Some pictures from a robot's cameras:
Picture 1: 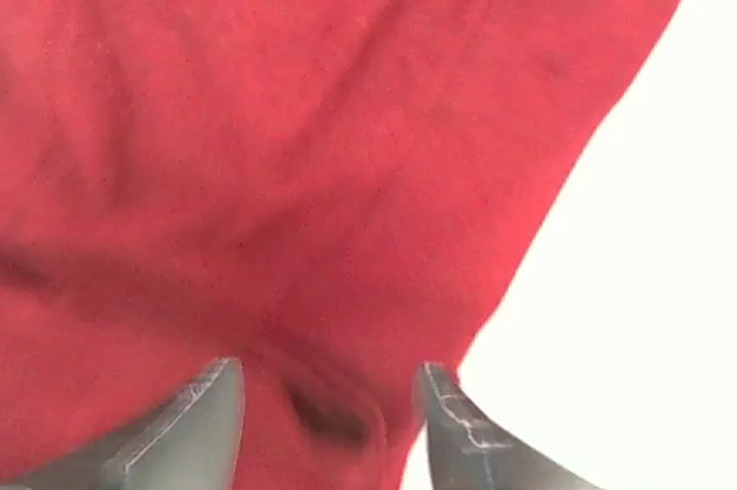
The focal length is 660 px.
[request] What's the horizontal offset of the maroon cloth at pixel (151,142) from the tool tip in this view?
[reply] 6.5 centimeters left.
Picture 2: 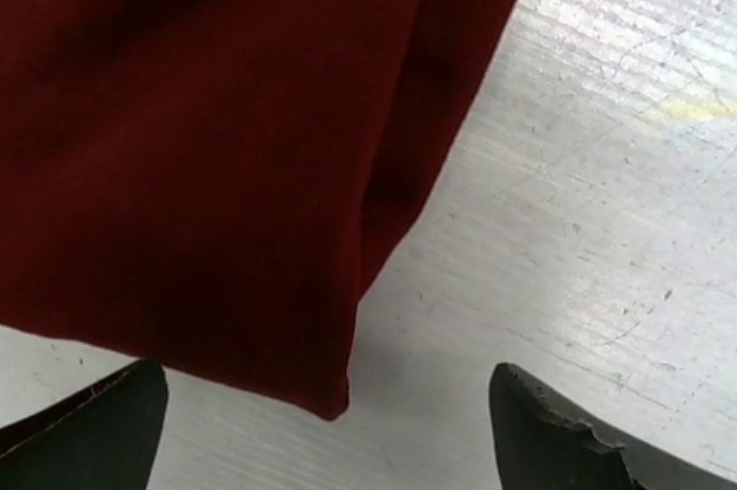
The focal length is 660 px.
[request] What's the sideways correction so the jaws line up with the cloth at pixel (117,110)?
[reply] 4.9 centimeters left.
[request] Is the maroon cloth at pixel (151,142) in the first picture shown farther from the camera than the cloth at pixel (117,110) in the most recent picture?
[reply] Yes.
